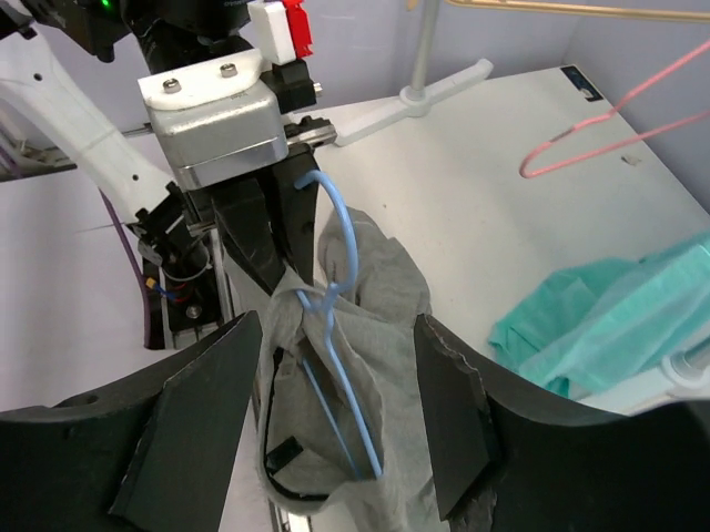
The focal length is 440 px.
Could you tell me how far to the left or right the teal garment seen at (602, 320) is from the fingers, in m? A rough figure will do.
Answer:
right 0.16
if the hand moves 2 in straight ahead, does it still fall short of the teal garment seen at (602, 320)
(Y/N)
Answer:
Y
